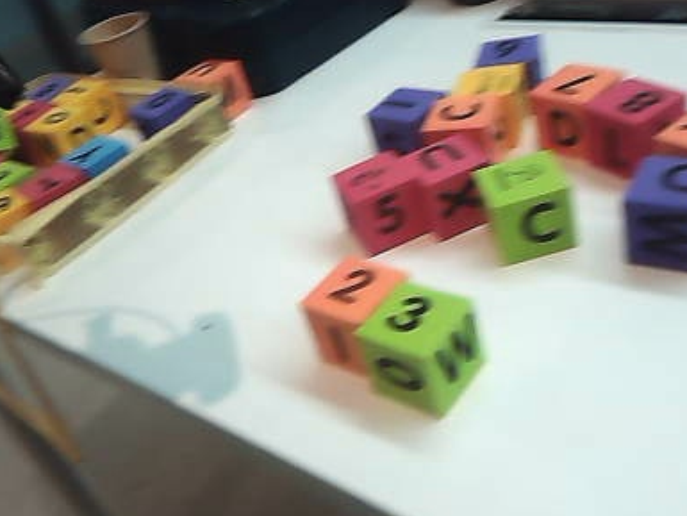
Input: Which is nearer in depth, point 461,359 or point 653,133?
Output: The nearer one is point 461,359.
Input: distance camera the scattered foam letter cubes at 529,211
(Unit: mm)
Output: Its depth is about 527 mm.
Input: Hey, which is nearer the camera, point 504,34 or point 586,75?
Output: Point 586,75, by the look of it.
Input: Along the viewing direction, how far away is point 520,97? (Unit: mm)
Output: It's 663 mm away.
Input: Tell me how far into the scene point 272,224 sits, measured from the camera. (Unit: mm)
Output: 675 mm.
Input: What is the distance between the camera and point 339,129? (Unit: mm)
Output: That's 777 mm.
Input: In the actual world, the scattered foam letter cubes at 529,211 is how far from point 520,97? (Unit: mm)
Output: Roughly 170 mm.
